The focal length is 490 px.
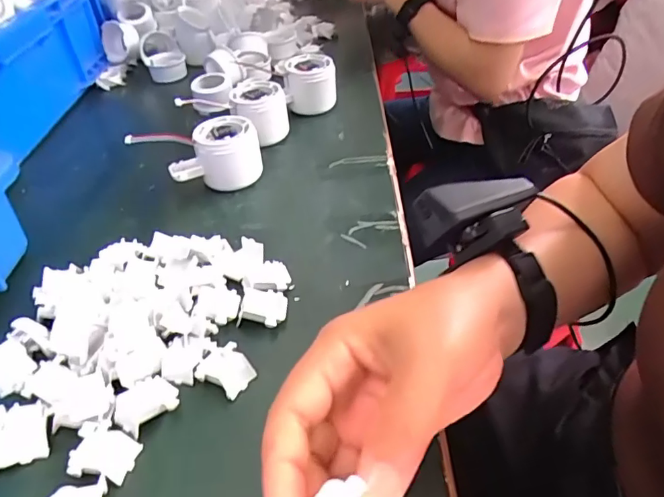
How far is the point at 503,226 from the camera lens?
267 mm

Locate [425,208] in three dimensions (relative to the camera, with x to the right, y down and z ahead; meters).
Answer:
(0.053, -0.023, 0.277)

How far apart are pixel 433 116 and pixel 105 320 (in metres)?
0.69

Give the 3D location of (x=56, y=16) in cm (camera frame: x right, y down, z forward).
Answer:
(-32.7, -27.5, 58.3)

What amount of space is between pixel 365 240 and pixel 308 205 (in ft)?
0.24

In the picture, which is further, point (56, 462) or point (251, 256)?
point (251, 256)

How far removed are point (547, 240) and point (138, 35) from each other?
0.62m

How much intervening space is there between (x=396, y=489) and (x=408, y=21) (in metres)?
0.70

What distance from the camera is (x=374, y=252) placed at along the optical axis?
1.249ft

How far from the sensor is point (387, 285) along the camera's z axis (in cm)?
35.3

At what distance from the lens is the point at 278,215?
42.8 centimetres

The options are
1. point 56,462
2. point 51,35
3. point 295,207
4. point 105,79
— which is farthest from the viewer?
point 105,79

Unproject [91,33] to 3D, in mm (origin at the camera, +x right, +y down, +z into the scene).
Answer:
(-326, -291, 665)

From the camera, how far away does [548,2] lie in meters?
0.62

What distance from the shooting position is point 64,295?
351mm

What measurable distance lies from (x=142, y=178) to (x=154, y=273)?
6.32 inches

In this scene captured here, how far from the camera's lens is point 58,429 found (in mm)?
281

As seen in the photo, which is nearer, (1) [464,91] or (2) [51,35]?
(2) [51,35]

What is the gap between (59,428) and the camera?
0.28 meters

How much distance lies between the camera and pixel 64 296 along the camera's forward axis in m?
0.35

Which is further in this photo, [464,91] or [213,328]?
[464,91]

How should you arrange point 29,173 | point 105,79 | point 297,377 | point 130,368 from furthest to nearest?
1. point 105,79
2. point 29,173
3. point 130,368
4. point 297,377

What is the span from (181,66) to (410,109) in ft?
1.77
